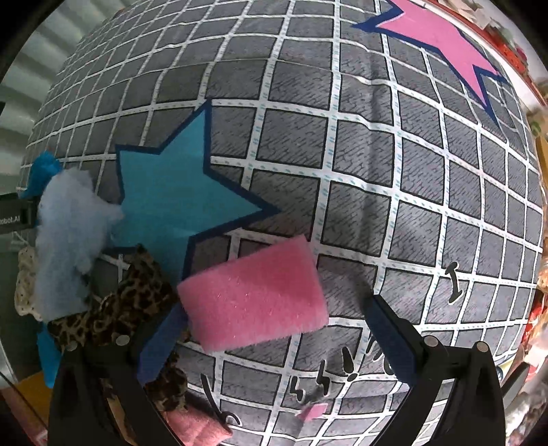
- Find the depth of the surface at x=316, y=211. Tell me briefly.
- The scene depth at the surface at x=316, y=211 is 109 mm.
- Could you work out the distance between the leopard-print cloth at pixel x=120, y=309 and the surface at x=438, y=336? Use a full sentence.
- The leopard-print cloth at pixel x=120, y=309 and the surface at x=438, y=336 are 202 mm apart.
- Check which of the blue star at pixel x=178, y=192 and the pink sponge at pixel x=253, y=292 is farther from the camera. Use a full sentence.
- From the camera's viewpoint, the farther of the blue star at pixel x=178, y=192 and the pink sponge at pixel x=253, y=292 is the blue star.
- Say whether the surface at x=435, y=191 is located less than 200 mm from the camera that shot this. Return a boolean.
- true
- In this picture, how far from the camera is the surface at x=438, y=336? Use a full sentence.
- From the viewpoint of this photo, the surface at x=438, y=336 is 104 mm away.
